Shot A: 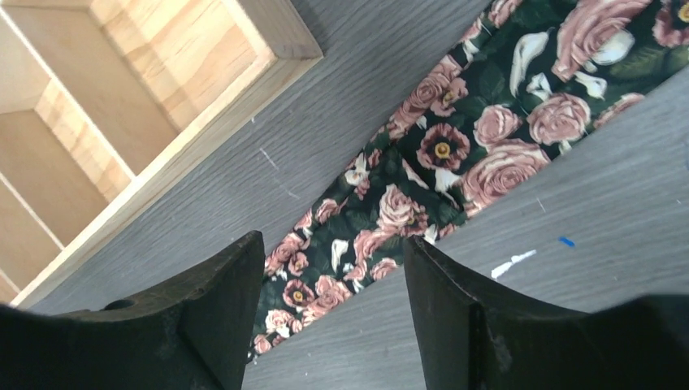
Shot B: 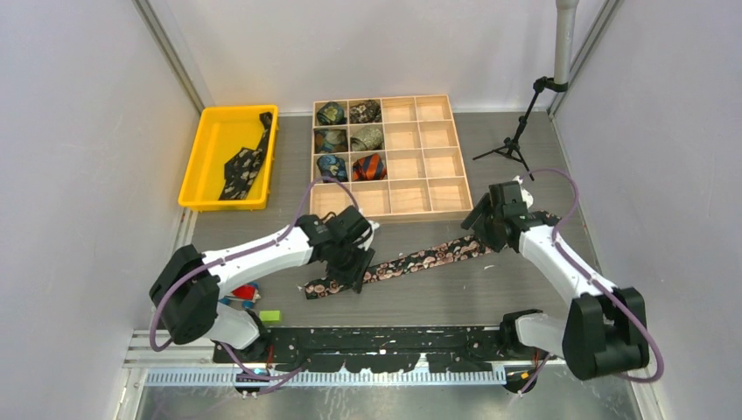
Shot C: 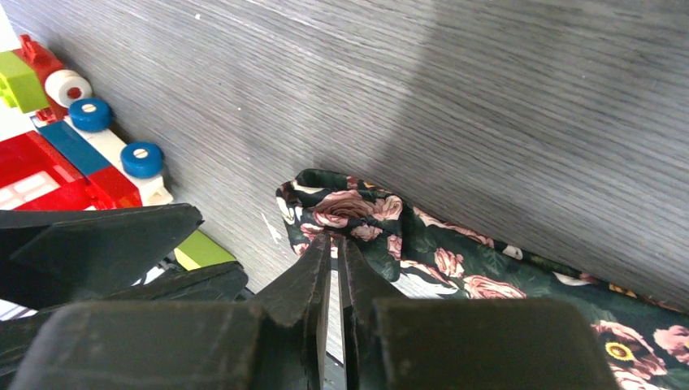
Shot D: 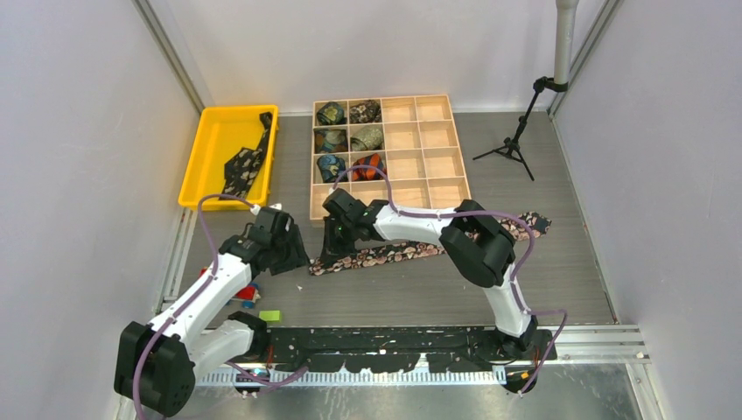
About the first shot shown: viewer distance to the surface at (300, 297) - 24 cm.
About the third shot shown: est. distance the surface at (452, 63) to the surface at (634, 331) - 10 cm.
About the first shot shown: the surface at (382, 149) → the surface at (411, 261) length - 7 cm.
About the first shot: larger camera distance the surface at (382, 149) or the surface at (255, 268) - The surface at (382, 149).
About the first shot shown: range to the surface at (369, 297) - 23 cm.
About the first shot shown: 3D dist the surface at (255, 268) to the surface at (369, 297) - 11 cm.
